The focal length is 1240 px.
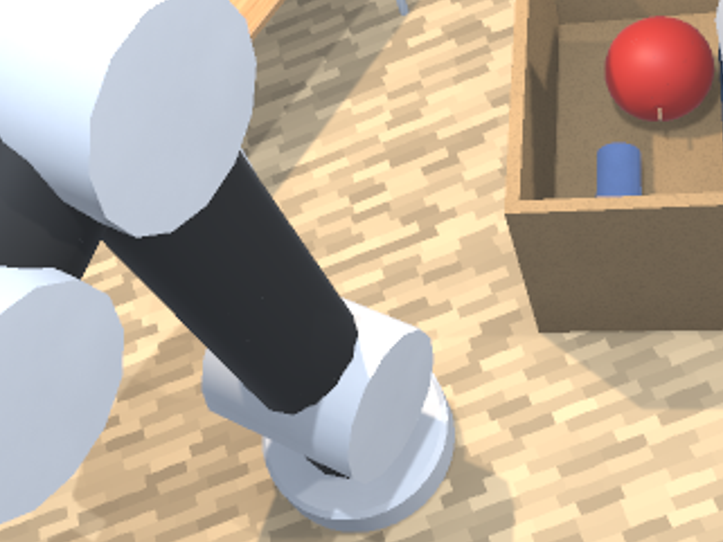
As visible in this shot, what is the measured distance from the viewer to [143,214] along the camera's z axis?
0.497 metres

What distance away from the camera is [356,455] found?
76.6cm

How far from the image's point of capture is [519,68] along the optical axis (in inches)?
32.74

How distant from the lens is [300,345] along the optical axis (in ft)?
2.280

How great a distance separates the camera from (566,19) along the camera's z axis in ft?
3.434

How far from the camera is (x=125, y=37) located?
1.482ft

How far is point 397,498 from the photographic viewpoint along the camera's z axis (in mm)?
851

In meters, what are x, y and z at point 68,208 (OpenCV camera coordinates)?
(-0.116, -0.025, 0.491)

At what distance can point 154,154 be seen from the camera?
490 mm

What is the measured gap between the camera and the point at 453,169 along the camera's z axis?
1.012 metres
